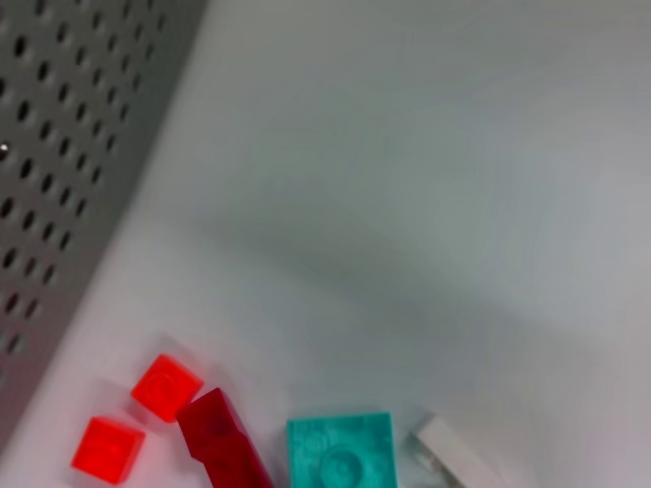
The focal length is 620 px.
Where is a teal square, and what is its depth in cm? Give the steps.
Position in the image: (338, 451)
Edge pixels: (289, 455), (394, 449)
Apparent size = √((394 - 289)² + (455 - 449)²) = 105 px
Real size ≈ 3.1 cm
Depth = focal length × real size / apparent size = 620 × 3.1 / 105 = 18.3 cm
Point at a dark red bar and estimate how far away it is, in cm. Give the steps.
Position in the image: (225, 447)
Edge pixels: (200, 461), (247, 436)
Apparent size = √((247 - 200)² + (461 - 436)²) = 53 px
Real size ≈ 1.6 cm
Depth = focal length × real size / apparent size = 620 × 1.6 / 53 = 18.7 cm
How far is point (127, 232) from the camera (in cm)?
21.2
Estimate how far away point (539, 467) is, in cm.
19.3
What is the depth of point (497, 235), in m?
0.209
